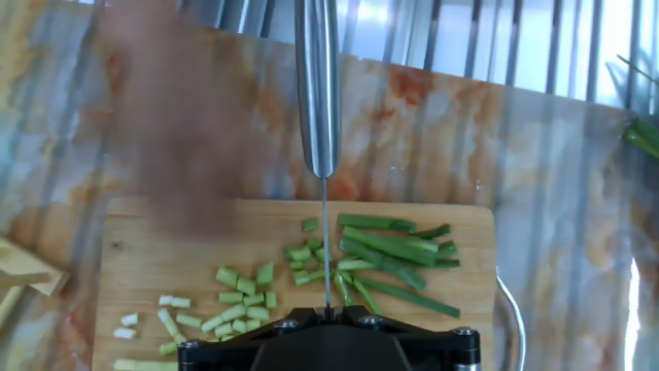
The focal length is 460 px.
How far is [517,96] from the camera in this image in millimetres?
450

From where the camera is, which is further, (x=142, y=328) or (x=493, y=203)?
(x=493, y=203)

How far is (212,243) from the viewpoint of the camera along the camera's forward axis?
404 mm

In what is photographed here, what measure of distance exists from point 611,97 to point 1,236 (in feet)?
1.894

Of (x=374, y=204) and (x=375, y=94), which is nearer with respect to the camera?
(x=374, y=204)

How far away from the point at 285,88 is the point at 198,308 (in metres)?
0.215

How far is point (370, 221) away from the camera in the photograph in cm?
41.0

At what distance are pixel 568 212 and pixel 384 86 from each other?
210 mm

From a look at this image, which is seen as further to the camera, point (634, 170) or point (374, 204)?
point (634, 170)

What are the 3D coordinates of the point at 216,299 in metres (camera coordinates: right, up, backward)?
(-0.100, -0.091, -0.398)

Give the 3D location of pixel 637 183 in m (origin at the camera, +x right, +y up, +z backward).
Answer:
(0.289, 0.008, -0.442)

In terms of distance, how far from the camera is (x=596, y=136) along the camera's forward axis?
0.447 metres

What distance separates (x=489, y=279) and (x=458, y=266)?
0.029m

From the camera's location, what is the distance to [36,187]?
0.422 meters

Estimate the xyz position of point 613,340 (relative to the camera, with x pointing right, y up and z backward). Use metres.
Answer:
(0.253, -0.134, -0.422)

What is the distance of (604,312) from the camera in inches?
16.73

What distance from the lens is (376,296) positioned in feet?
1.323

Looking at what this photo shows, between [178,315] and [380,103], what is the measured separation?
26.2cm

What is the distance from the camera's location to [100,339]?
1.276ft

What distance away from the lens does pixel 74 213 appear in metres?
0.420

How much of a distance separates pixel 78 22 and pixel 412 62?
0.321 metres
